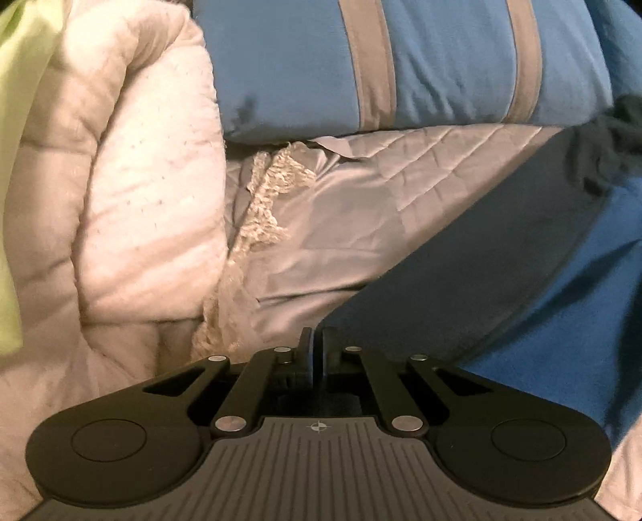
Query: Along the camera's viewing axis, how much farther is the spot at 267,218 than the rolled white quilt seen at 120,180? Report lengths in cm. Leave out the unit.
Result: 8.8
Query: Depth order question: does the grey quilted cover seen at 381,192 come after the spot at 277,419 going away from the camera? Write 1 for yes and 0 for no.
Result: 1
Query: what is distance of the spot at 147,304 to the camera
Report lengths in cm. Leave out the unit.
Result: 18.7
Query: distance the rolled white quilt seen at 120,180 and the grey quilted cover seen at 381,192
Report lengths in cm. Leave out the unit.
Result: 21.0
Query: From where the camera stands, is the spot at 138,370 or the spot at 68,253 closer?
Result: spot at 68,253
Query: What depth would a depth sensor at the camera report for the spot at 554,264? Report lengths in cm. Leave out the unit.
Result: 13.6
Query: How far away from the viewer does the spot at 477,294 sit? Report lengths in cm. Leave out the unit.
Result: 14.5
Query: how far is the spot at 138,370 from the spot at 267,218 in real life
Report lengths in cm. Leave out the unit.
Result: 16.1
